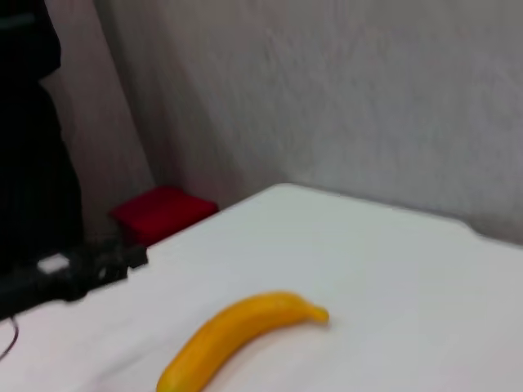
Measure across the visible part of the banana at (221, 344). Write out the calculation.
Physical span ≈ 16.3 cm
Edges: (160, 377), (305, 300)
Span in the image = √((305 − 160)² + (377 − 300)²) = 164 px
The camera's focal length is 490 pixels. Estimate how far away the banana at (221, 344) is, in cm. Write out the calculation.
Depth = focal length × physical span / span in the image = 490 × 16.3 / 164 = 48.7 cm
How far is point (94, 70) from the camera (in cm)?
139.3
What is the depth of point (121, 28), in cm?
126.9
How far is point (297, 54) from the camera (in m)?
0.77
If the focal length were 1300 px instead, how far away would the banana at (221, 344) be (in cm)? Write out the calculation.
Depth = focal length × physical span / span in the image = 1300 × 16.3 / 164 = 129.2 cm
